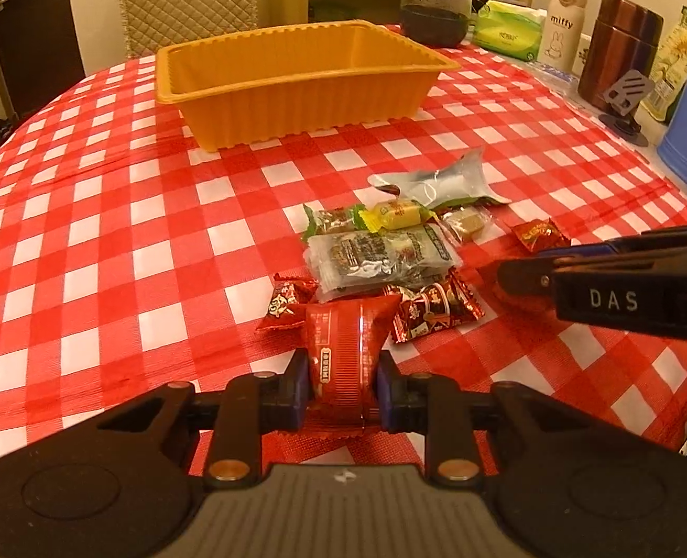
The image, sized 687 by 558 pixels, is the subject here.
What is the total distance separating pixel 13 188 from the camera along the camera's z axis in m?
0.29

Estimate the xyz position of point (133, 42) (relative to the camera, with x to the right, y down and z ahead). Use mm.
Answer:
(-639, -710, 897)

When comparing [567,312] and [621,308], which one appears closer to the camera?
[621,308]

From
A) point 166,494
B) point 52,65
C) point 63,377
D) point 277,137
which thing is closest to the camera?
point 166,494

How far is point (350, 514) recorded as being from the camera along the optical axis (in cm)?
5.2

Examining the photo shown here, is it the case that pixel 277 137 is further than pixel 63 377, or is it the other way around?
pixel 277 137

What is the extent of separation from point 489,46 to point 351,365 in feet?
2.41

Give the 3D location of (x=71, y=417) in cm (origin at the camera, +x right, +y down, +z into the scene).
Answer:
(-14.5, 7.6, 16.2)

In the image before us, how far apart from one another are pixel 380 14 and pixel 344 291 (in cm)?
157.1

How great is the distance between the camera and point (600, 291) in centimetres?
11.2

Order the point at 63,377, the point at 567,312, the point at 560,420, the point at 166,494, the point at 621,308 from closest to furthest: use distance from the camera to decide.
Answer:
the point at 166,494 < the point at 560,420 < the point at 621,308 < the point at 567,312 < the point at 63,377

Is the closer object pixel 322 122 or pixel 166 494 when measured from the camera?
pixel 166 494

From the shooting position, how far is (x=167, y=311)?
0.21 meters

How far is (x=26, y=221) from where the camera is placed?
0.26 metres

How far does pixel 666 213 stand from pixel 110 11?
1.59m

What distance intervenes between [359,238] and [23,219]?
0.974ft

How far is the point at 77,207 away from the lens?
27.0cm

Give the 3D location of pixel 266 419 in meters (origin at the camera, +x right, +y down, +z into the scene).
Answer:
(-0.020, 0.036, 0.095)

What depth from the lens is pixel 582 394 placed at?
7.24 inches

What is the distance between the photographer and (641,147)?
416 mm

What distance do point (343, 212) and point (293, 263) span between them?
0.05m

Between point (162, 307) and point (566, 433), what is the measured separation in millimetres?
213

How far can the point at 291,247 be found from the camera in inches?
9.84
